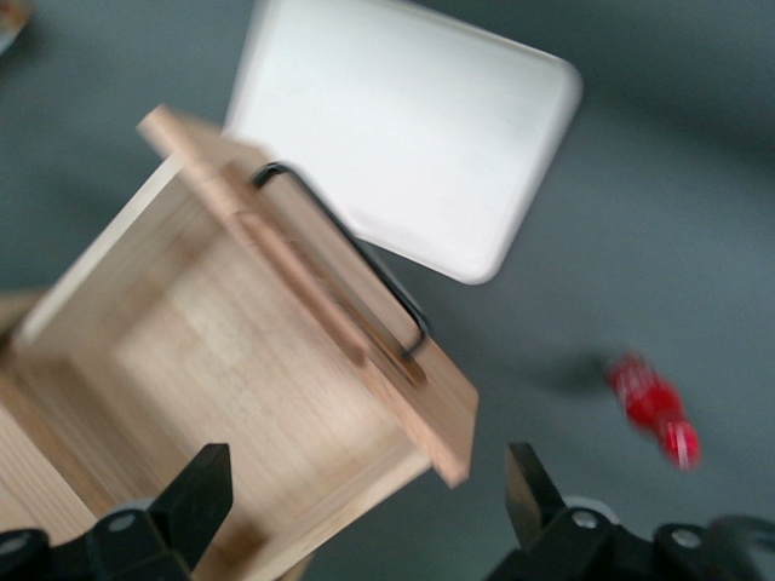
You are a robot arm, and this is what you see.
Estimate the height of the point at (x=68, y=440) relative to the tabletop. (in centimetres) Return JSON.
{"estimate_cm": 27.9}
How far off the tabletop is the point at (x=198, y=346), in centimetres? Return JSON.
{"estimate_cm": 21.7}
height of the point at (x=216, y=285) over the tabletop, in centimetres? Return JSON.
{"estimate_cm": 21.6}
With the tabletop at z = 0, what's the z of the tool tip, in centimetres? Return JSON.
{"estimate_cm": 43.5}
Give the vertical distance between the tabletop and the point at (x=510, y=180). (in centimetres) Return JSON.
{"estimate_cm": 0.0}
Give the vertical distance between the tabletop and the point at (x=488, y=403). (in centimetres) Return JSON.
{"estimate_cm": 0.0}
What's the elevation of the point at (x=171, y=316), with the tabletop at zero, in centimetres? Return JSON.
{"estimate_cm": 21.9}
